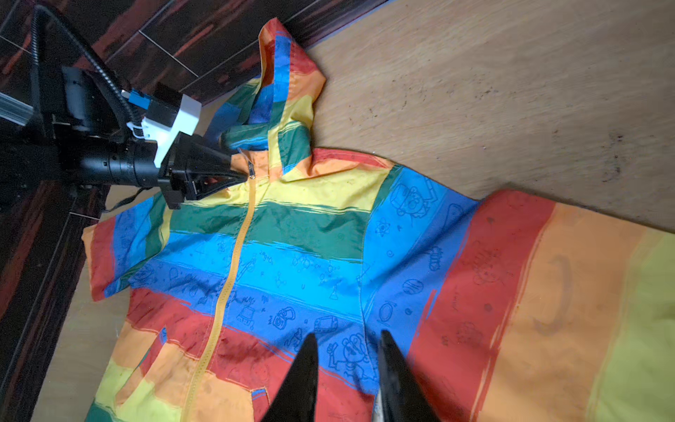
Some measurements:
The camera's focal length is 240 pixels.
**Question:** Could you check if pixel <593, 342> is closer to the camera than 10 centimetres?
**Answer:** nope

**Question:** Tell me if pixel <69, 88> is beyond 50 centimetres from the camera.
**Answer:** nope

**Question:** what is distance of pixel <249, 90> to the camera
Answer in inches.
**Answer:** about 17.3 inches

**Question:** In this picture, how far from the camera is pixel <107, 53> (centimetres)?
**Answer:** about 46.3 centimetres

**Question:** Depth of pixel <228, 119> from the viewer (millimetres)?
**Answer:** about 417 millimetres

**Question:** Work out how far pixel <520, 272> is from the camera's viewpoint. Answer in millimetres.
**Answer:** about 195 millimetres

